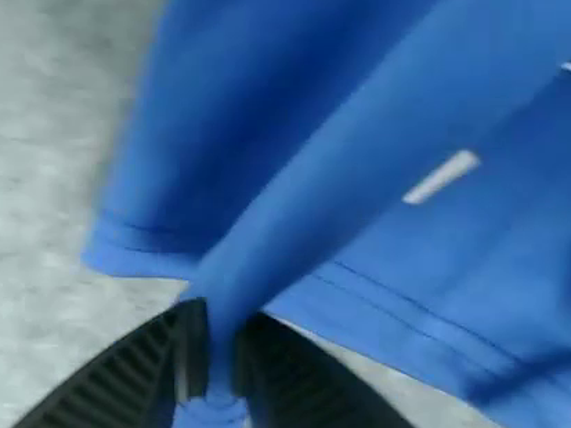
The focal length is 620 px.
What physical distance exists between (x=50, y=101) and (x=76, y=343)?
8.5 centimetres

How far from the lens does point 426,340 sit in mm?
175

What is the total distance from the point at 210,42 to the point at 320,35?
0.091 feet

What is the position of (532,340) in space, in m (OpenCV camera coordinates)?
(0.068, 0.035, 0.178)

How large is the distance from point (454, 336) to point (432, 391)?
0.03 metres

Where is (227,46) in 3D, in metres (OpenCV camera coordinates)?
(-0.015, -0.043, 0.159)

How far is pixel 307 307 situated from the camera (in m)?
0.17

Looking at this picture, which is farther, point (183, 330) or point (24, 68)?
point (24, 68)

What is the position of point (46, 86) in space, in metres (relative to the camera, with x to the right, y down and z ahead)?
(-0.074, -0.039, 0.188)

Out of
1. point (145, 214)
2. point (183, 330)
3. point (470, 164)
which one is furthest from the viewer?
point (145, 214)

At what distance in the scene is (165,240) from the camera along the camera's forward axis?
0.614 feet

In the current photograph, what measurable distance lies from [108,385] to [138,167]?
87 millimetres

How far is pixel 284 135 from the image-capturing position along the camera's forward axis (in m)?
0.17

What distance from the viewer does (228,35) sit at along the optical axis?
0.519ft

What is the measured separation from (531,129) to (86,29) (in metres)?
0.12

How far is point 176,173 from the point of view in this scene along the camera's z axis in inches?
6.78

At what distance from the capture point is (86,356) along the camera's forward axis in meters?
0.22

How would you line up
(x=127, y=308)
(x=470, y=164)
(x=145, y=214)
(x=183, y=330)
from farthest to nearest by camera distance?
(x=127, y=308)
(x=145, y=214)
(x=470, y=164)
(x=183, y=330)

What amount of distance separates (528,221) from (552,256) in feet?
0.04

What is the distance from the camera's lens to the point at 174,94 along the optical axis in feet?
0.54

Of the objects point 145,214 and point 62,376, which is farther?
point 62,376

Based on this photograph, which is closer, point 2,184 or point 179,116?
point 179,116

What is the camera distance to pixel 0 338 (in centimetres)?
22.2
